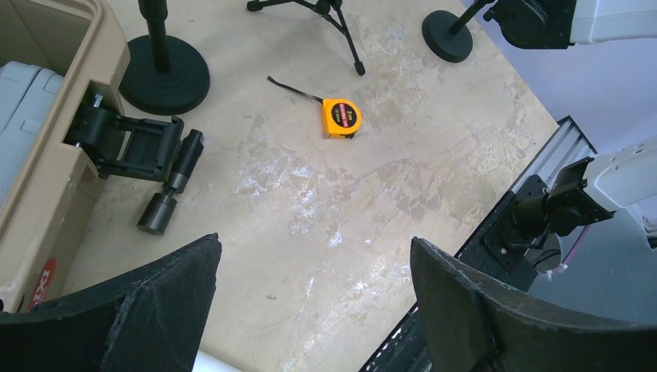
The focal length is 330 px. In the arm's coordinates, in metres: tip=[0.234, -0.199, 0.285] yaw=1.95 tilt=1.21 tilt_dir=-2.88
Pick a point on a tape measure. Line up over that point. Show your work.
Tape measure: at (341, 112)
Going straight down, the gripper lands at: (249, 284)
Error right in the image ≈ 0.106 m
Error up in the image ≈ 0.241 m
Image right, in the arm's axes = (cos(yaw), sin(yaw)) = (cos(1.95), sin(1.95)) = (-0.370, 0.929)
Image up, in the arm's axes = (-sin(yaw), cos(yaw)) = (-0.929, -0.370)
Move = error right × image right + error up × image up = 0.106 × (-0.370, 0.929) + 0.241 × (-0.929, -0.370) = (-0.263, 0.009) m
Target = tip + move = (0.234, -0.199) + (-0.263, 0.009) = (-0.029, -0.190) m
Distance to move = √((-0.263)² + 0.009²) = 0.263 m
Lined up before the move (within 0.02 m)? 0.263 ≥ 0.02, so no
